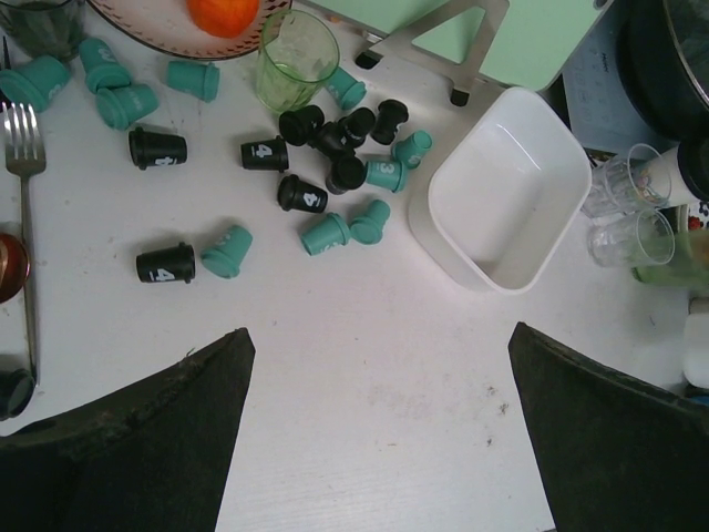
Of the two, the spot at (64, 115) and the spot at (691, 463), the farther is the spot at (64, 115).
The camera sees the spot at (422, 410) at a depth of 45.9 cm.
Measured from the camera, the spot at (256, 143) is 41.1 cm away.
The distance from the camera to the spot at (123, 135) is 38.8 cm.
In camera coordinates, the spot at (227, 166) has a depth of 42.1 cm.
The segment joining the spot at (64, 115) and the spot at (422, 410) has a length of 43.8 cm.
